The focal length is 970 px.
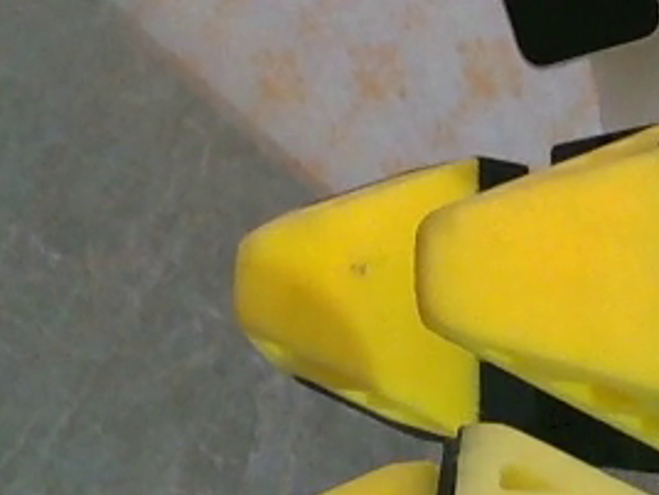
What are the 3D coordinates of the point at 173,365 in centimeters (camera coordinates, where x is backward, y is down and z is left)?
(-59.0, 6.7, 8.9)

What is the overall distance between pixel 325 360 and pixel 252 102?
2.198 feet

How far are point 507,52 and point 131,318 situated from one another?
32.1 cm

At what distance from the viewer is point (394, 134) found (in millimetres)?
767

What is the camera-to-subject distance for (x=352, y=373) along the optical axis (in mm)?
178

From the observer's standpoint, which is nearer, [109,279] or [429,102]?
[109,279]

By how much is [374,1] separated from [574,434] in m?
0.579

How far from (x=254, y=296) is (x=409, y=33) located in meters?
0.589

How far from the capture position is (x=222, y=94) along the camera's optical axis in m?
0.839

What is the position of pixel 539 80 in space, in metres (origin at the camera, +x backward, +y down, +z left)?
(-0.688, -0.122, -0.154)

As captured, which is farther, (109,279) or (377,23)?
(377,23)

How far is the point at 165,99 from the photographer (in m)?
0.763

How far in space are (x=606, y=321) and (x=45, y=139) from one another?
59.8 cm

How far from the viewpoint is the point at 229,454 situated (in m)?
0.566

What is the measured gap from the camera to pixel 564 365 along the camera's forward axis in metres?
0.123

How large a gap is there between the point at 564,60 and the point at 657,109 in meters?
0.023

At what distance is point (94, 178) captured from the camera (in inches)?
26.24

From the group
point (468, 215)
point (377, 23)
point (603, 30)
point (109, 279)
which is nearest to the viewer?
point (468, 215)

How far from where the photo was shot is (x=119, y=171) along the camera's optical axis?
26.79 inches

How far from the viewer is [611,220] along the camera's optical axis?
12.3cm

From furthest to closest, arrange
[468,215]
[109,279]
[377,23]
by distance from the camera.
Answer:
[377,23], [109,279], [468,215]

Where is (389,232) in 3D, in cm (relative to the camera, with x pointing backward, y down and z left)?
(-18.3, -0.3, -1.2)
